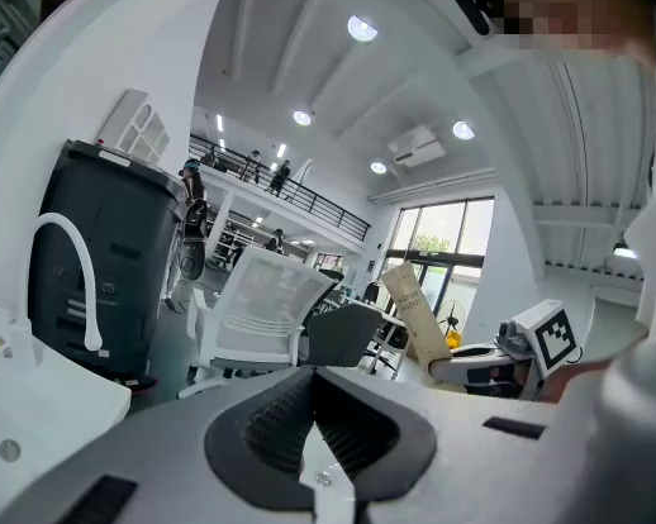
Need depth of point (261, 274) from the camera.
69.4 cm
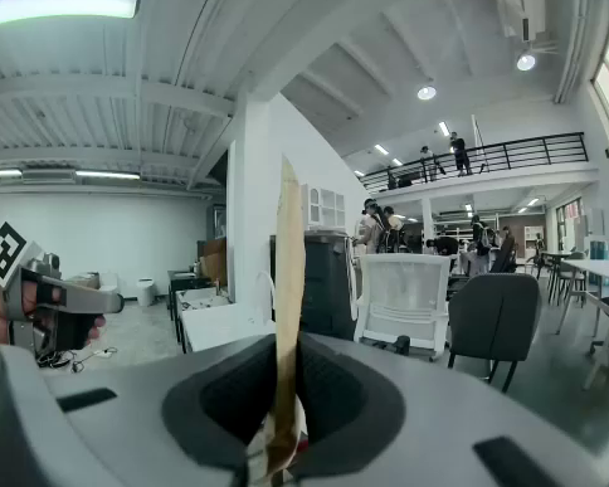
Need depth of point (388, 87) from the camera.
455.7 cm
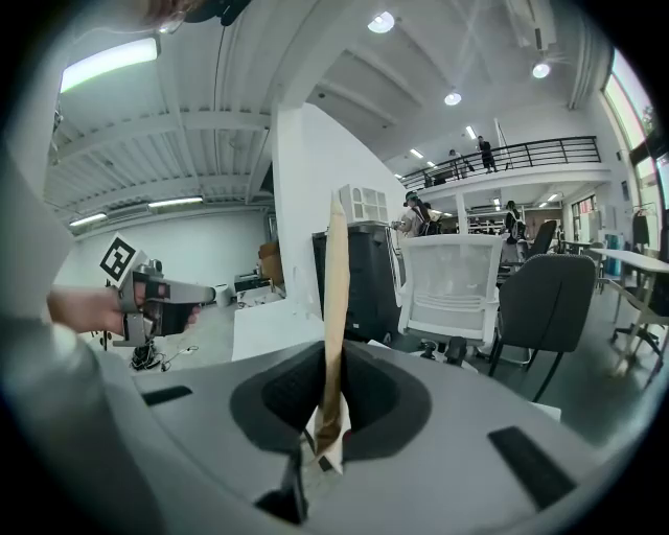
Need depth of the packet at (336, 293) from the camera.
10.3 cm
